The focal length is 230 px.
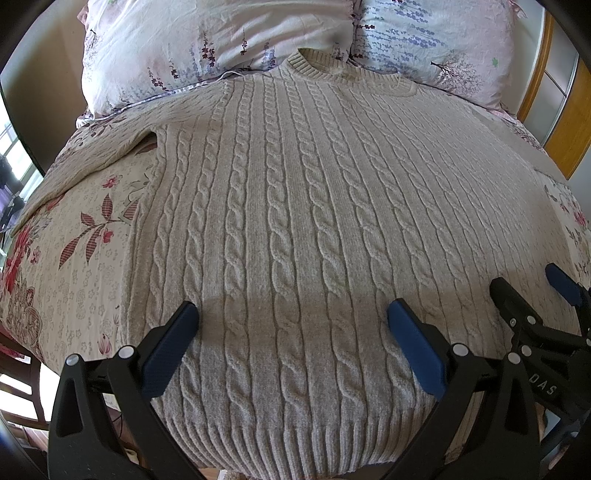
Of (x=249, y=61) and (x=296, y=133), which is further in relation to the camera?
(x=249, y=61)

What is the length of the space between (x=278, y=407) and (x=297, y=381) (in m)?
0.016

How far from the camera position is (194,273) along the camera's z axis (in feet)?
0.376

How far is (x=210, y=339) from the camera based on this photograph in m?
0.098

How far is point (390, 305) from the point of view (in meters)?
0.101

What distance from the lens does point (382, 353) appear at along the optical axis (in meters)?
0.094

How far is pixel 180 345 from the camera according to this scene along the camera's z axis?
3.20 inches

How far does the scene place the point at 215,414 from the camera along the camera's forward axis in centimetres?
7.9

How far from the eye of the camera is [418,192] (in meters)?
0.147

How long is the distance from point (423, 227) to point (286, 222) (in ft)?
0.292

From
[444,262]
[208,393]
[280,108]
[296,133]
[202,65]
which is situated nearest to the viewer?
[208,393]

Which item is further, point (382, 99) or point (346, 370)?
point (382, 99)

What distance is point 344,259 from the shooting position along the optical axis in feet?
0.398

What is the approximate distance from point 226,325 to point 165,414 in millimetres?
62

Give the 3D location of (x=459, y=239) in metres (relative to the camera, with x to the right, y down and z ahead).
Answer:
(0.114, -0.001, 0.126)

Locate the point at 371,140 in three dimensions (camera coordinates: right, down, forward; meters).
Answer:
(0.069, -0.089, 0.179)

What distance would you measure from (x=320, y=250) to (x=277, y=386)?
7.4 centimetres

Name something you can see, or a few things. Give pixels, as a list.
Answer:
- beige cable-knit sweater (296,207)
- chair (15,369)
- floral bedspread (74,259)
